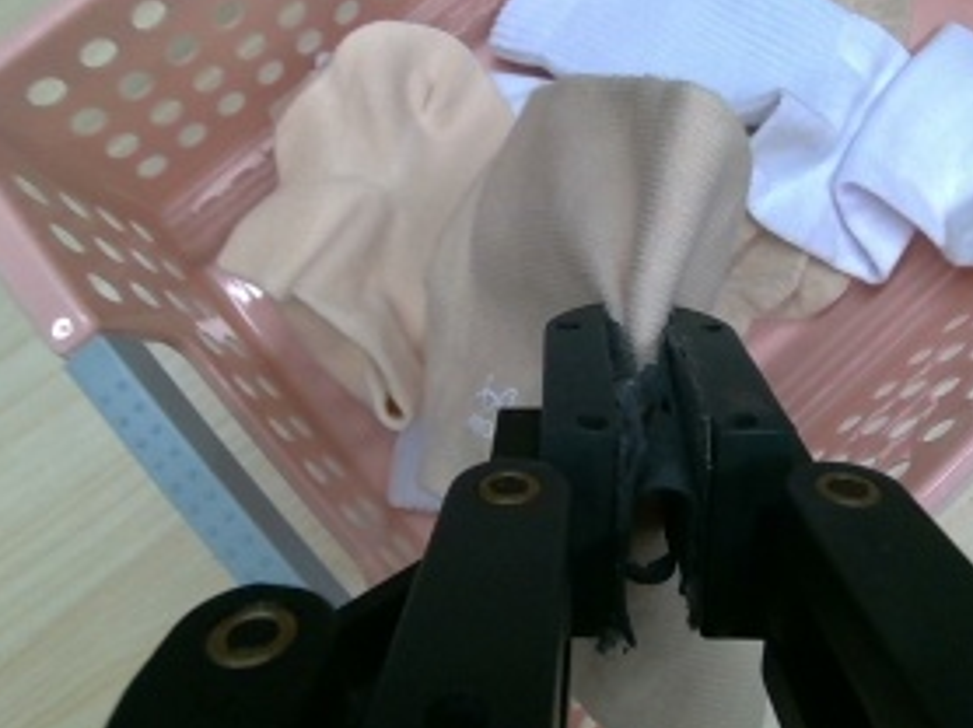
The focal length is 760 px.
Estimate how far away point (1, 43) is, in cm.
16.8
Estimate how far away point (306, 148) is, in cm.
21.0
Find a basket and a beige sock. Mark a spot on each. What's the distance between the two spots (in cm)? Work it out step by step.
Basket: pixel (99, 131), depth ~ 20.1 cm
Beige sock: pixel (393, 127), depth ~ 21.3 cm
Gap across the image ~ 7.6 cm
Depth gap = 21.3 - 20.1 = 1.2 cm
Straight-line distance = sqrt(gap across the image**2 + depth gap**2) = sqrt(7.6**2 + 1.2**2) = 7.7 cm
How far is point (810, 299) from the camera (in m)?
0.24
